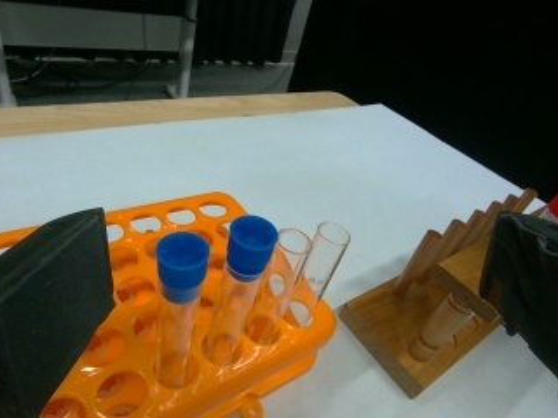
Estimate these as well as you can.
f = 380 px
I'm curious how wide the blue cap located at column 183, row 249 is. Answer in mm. approximately 14 mm
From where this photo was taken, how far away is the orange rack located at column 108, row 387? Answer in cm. approximately 14.9 cm
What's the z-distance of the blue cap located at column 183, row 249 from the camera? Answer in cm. approximately 12.0 cm
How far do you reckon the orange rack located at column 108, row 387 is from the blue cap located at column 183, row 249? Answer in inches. approximately 2.9 in
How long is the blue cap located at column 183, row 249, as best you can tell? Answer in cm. approximately 2.2 cm
